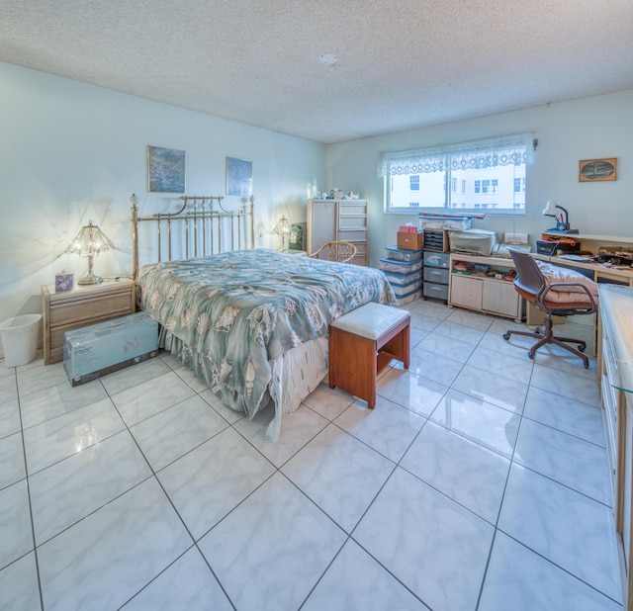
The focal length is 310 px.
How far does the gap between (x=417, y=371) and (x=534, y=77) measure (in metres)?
2.80

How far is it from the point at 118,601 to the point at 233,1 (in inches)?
111

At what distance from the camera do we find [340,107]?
3.51 meters

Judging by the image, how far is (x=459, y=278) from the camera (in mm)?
3889

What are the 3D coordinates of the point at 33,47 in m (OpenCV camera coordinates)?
(-2.06, -1.87, 2.24)

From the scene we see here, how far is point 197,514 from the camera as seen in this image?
4.36 feet

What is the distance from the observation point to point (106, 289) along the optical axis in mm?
2799

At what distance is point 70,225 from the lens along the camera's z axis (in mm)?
2926

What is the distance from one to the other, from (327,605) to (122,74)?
3842 millimetres

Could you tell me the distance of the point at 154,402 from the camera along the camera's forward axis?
209 cm

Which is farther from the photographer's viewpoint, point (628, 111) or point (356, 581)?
point (628, 111)

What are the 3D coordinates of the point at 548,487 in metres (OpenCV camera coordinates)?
(1.08, 0.85, 1.43)

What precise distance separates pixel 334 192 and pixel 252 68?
104 inches

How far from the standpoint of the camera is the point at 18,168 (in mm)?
2586

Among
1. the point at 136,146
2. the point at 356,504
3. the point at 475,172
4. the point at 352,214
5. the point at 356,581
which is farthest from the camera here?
the point at 352,214

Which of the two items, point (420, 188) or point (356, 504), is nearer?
point (356, 504)

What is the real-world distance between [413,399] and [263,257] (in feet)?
7.26

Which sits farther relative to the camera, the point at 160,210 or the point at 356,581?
the point at 160,210

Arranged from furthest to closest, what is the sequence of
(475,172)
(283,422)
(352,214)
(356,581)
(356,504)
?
(352,214), (475,172), (283,422), (356,504), (356,581)

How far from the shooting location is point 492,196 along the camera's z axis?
3.95 meters

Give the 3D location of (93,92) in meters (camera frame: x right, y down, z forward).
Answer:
(-2.10, -2.00, 2.90)

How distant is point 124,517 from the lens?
1312 millimetres

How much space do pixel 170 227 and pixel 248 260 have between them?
1.09m
